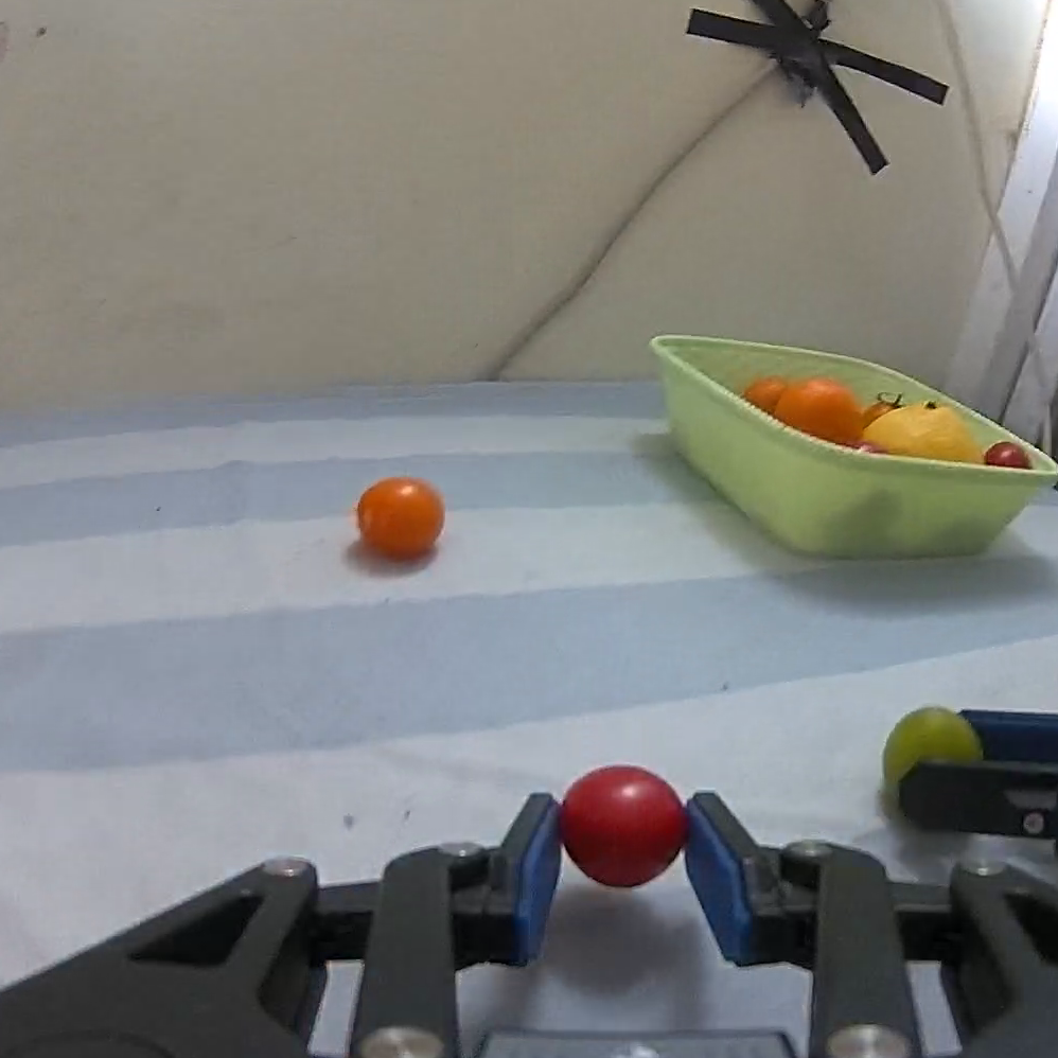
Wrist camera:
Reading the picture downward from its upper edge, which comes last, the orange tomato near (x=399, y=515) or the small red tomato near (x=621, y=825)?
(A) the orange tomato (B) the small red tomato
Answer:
B
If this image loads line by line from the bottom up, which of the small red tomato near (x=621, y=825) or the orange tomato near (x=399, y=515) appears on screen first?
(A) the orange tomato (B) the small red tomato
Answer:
B
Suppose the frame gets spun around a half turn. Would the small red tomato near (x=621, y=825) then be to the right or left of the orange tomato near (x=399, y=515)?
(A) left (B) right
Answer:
A
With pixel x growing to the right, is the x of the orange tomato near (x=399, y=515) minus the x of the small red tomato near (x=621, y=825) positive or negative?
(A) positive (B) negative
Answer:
B
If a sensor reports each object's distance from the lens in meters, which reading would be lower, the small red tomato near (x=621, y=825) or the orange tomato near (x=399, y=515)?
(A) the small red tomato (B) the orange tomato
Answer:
A
